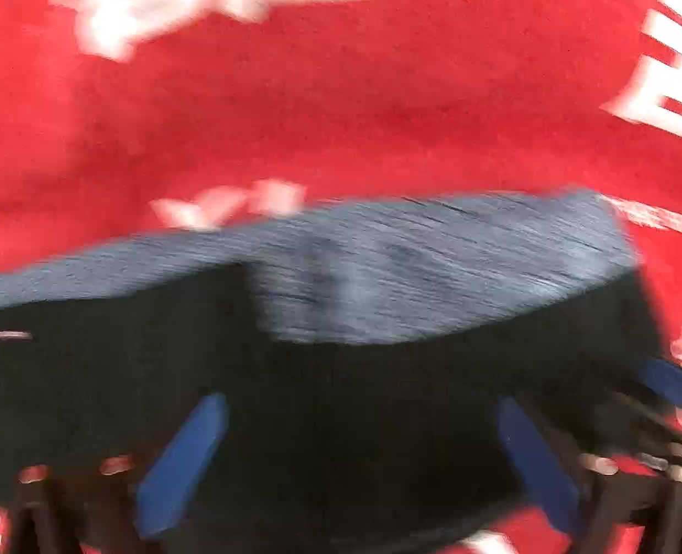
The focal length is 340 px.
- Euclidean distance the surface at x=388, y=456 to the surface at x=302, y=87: 8.3 inches
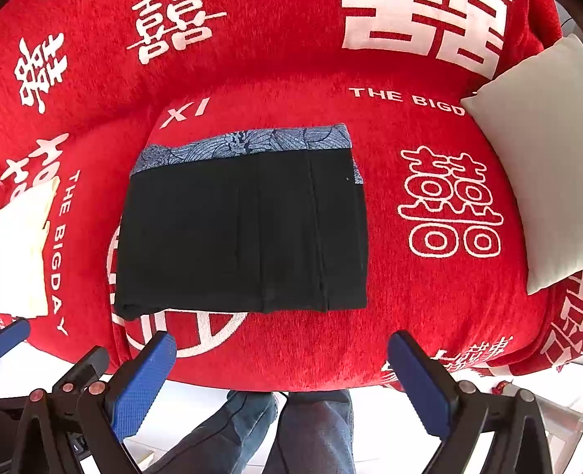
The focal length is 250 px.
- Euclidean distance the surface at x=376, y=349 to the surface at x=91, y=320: 17.5 inches
